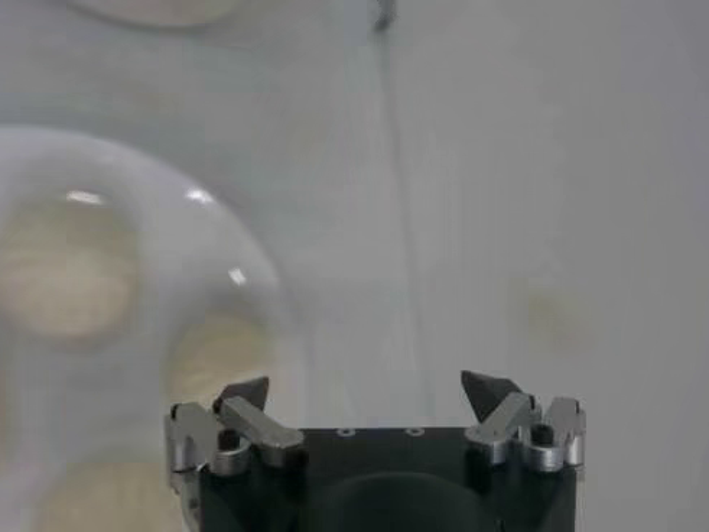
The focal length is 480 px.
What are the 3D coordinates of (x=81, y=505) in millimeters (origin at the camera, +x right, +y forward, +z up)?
(-158, 268, -138)

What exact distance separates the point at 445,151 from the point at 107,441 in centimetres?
40.9

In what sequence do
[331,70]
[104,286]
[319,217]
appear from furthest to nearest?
1. [331,70]
2. [319,217]
3. [104,286]

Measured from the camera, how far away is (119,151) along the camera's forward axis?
30.5 centimetres

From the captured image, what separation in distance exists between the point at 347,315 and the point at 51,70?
296 millimetres

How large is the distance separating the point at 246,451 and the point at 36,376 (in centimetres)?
19.1

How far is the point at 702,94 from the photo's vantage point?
358mm

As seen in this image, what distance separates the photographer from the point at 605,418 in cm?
40.0

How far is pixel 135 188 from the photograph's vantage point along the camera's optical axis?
0.32m

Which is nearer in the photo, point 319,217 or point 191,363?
point 191,363

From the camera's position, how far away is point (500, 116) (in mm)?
471

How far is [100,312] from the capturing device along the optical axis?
29.5cm

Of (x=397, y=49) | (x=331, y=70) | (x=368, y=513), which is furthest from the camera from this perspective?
(x=397, y=49)

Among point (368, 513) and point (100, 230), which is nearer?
point (368, 513)

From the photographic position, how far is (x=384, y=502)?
0.13 metres

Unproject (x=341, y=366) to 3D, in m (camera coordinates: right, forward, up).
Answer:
(-0.012, 0.433, -0.091)

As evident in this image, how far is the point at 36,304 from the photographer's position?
27.2 centimetres

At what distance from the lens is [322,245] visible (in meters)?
0.45

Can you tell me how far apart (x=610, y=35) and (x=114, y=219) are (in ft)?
1.39

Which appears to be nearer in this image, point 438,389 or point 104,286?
point 104,286

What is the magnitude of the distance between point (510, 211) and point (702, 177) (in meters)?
0.15

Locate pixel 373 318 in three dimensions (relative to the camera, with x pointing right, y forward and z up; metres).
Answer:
(0.018, 0.474, -0.052)

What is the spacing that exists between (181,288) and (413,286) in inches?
10.60
